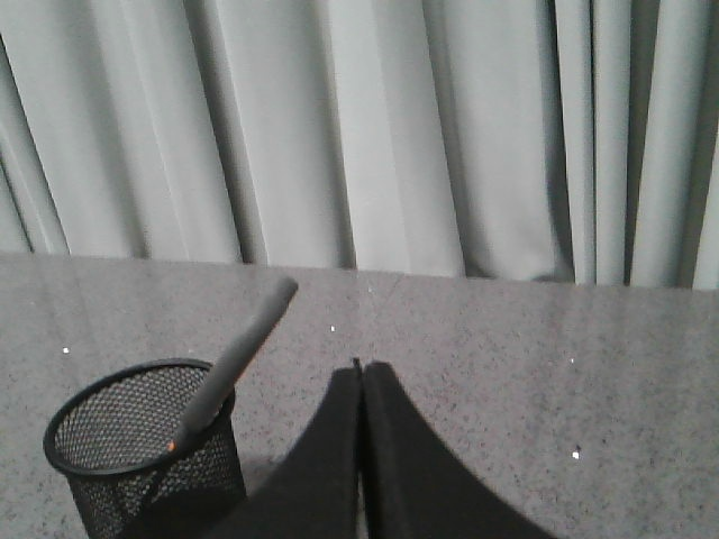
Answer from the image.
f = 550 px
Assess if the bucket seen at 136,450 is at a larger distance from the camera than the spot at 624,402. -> No
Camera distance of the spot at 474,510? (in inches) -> Approximately 2.5 in
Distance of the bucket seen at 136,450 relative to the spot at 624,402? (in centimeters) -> Approximately 32.9 cm
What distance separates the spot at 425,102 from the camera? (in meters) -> Approximately 0.573 m
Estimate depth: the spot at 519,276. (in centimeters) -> Approximately 65.0 cm
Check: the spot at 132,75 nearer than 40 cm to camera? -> No
